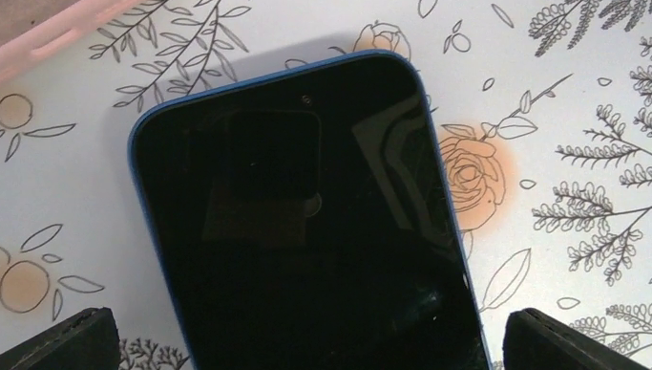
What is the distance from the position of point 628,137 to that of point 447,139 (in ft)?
0.18

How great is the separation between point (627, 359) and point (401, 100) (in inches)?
2.57

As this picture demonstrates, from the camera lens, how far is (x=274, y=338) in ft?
0.33

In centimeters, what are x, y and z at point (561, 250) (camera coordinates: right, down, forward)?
(6.8, 1.9, 12.2)

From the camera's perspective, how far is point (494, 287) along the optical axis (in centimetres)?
11.8

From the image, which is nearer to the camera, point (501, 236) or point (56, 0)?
point (56, 0)

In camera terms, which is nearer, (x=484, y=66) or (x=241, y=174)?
(x=241, y=174)

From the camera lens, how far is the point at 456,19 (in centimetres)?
11.3

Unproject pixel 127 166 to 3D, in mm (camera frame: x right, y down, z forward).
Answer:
(-49, -4, 99)

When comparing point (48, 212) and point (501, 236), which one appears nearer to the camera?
point (48, 212)

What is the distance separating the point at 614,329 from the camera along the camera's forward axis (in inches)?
4.96

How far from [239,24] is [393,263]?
0.07m

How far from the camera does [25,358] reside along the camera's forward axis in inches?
2.58

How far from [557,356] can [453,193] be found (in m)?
0.05

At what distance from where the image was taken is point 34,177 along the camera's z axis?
95 millimetres

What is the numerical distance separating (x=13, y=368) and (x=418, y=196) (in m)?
0.09

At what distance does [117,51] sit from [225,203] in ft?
0.15

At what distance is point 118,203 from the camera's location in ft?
0.33

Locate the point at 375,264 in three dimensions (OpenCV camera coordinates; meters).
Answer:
(0.012, 0.019, 0.102)

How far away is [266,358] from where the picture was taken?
0.10m

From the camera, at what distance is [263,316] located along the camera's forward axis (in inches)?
3.86
